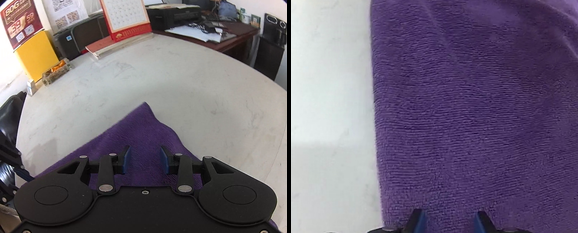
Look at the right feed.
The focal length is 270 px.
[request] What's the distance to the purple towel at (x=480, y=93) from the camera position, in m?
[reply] ~0.208 meters
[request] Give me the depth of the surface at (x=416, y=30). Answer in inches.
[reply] ~8.6 inches
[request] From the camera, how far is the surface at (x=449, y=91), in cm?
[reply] ~20.2 centimeters
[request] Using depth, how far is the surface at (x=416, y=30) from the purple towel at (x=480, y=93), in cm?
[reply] ~7.4 centimeters
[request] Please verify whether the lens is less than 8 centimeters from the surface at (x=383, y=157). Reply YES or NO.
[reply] NO
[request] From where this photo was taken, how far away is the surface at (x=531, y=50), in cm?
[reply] ~24.1 centimeters
